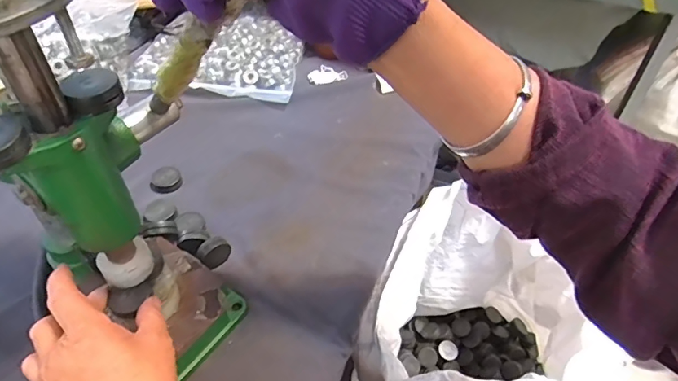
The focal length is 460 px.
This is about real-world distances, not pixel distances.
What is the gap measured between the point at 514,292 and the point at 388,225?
15.12 inches

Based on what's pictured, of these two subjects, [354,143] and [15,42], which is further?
[354,143]

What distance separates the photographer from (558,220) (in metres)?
0.274

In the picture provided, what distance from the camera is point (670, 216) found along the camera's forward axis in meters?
0.248

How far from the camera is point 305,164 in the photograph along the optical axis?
1.886 ft

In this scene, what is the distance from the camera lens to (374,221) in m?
0.515

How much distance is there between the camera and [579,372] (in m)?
0.491

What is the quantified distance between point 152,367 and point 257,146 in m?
0.343

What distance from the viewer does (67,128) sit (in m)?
0.266

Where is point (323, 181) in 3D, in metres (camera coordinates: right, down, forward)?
(-0.018, -0.010, 0.556)

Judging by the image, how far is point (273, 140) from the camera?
1.989ft

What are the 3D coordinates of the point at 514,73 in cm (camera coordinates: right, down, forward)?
(9.4, -6.3, 24.5)

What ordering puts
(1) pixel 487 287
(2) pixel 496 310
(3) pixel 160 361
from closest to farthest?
(3) pixel 160 361
(1) pixel 487 287
(2) pixel 496 310

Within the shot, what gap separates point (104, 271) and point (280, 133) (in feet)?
1.034

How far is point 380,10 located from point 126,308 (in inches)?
11.85

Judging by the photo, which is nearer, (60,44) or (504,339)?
(60,44)

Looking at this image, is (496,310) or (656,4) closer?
(656,4)

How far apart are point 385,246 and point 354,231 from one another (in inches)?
1.51

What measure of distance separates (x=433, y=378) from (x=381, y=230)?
0.160m

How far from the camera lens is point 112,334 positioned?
0.985 feet

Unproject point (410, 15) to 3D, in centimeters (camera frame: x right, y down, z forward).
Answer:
(3.3, -8.1, 21.1)

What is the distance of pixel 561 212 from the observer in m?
0.269

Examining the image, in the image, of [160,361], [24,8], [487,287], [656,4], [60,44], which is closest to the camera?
[24,8]
